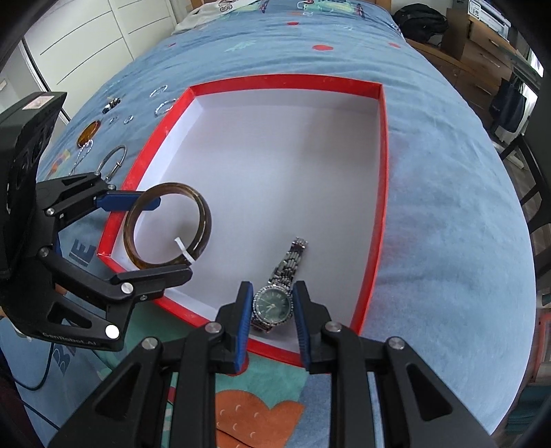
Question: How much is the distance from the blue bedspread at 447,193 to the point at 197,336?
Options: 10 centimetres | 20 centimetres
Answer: 20 centimetres

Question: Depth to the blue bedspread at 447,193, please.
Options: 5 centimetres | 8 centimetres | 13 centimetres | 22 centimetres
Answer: 13 centimetres

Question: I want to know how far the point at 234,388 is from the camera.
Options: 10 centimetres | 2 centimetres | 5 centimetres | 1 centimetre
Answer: 10 centimetres

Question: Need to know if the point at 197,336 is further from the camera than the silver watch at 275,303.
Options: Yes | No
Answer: No

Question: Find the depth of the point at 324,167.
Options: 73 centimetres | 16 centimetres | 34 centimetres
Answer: 16 centimetres

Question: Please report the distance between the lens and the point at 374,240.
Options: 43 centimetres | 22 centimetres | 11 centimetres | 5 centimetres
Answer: 11 centimetres

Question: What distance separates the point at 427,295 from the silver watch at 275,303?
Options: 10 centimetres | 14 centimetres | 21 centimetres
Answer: 10 centimetres

